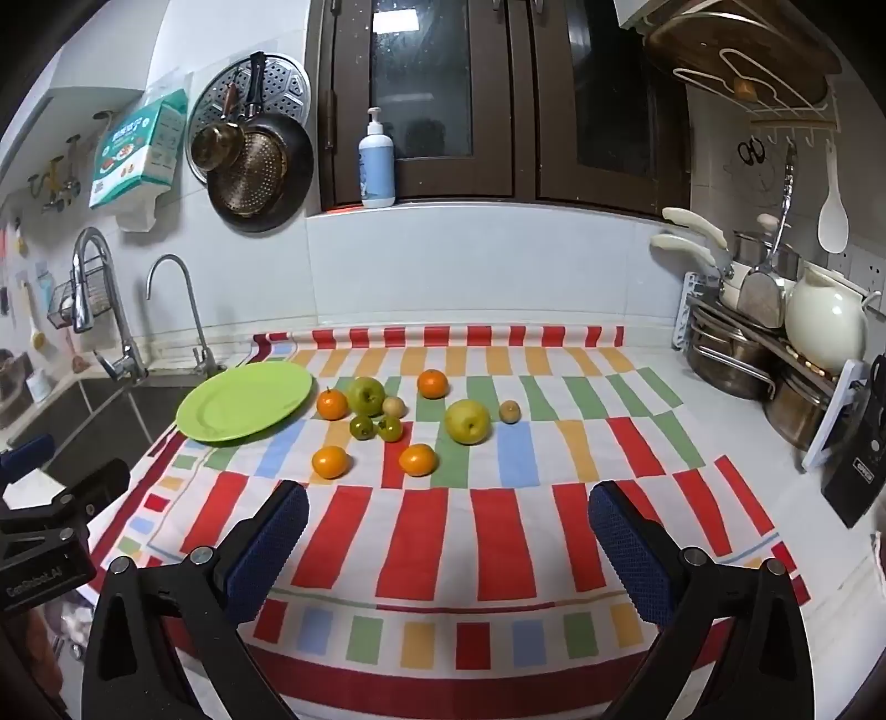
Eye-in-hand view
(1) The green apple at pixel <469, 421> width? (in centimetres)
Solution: 4.9
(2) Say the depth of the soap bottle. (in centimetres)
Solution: 45.9
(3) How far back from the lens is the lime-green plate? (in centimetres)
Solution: 44.9
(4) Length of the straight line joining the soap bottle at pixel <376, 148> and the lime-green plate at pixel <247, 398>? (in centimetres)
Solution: 44.8
